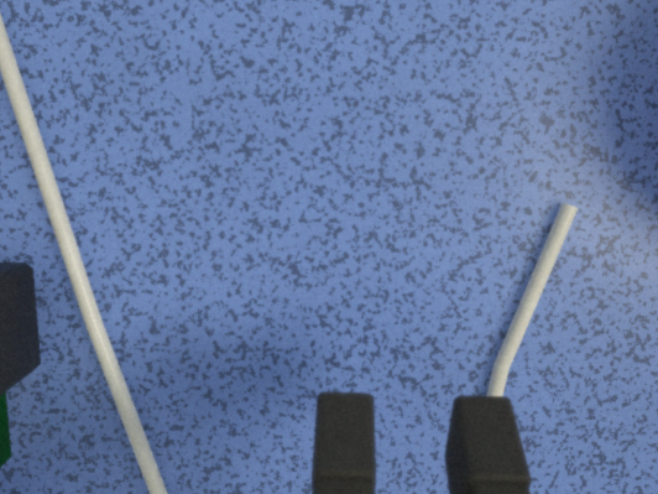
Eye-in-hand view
the surface at (182,372) rearward offset from the surface at (358,404):
4.7cm
the surface at (569,105) depth estimate:
13.2cm
distance the surface at (407,95) to the surface at (569,105):
3.5cm
distance from camera to the surface at (407,95):
13.1cm
the surface at (105,50) camera distance:
12.8cm
range to the surface at (135,222):
13.3cm
